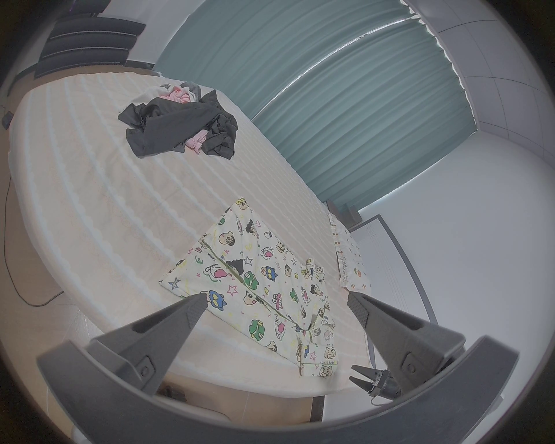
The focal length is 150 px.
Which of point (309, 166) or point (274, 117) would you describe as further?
point (309, 166)

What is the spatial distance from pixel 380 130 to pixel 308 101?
0.823 metres

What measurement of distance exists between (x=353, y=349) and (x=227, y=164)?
1.048 meters

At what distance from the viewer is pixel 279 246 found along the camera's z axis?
538 mm

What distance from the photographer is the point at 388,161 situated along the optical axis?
4.664 feet

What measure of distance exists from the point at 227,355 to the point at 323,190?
184.6 centimetres

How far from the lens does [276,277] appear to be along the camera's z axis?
441 mm

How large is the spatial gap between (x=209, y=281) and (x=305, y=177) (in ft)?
5.501

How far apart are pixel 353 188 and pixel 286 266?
1.638 m

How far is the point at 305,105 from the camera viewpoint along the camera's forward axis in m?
1.262

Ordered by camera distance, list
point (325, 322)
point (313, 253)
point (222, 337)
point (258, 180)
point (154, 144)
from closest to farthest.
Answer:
point (222, 337) → point (154, 144) → point (325, 322) → point (258, 180) → point (313, 253)

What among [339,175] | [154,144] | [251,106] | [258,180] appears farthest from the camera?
[339,175]

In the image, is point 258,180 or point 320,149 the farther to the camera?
point 320,149

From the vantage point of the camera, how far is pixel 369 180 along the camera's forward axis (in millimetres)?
1618

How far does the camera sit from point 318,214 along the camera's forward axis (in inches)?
46.59

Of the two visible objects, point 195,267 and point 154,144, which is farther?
point 154,144

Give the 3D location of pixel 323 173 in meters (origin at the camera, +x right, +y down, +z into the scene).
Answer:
(0.552, -0.573, 1.671)

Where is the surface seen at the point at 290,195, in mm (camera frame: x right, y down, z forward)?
(84, -164, 907)

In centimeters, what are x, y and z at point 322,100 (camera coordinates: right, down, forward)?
(45.5, -121.8, 120.6)

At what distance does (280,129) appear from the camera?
144.9 centimetres

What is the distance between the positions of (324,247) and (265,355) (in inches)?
28.52

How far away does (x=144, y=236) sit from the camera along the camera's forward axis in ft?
0.728

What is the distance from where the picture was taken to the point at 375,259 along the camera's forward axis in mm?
1156
